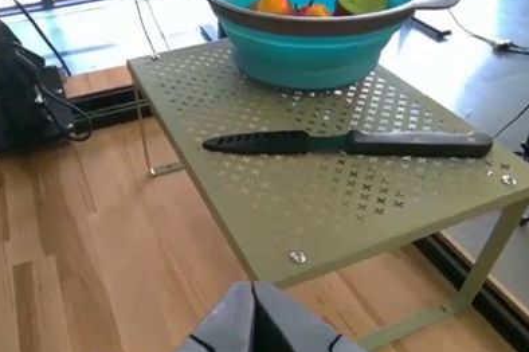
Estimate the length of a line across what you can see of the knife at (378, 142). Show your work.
Actual size ≈ 21.5 cm
Edges: (204, 141), (492, 144)
Size in the image = √((492 - 204)² + (144 - 141)²) = 288 px
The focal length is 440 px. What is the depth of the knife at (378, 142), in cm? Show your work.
Depth = focal length × actual size / size in the image = 440 × 21.5 / 288 = 32.8 cm
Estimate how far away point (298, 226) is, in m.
0.284
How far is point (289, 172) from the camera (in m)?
0.323
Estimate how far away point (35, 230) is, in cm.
49.6
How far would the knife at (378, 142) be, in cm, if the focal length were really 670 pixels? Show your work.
Depth = focal length × actual size / size in the image = 670 × 21.5 / 288 = 50.0 cm
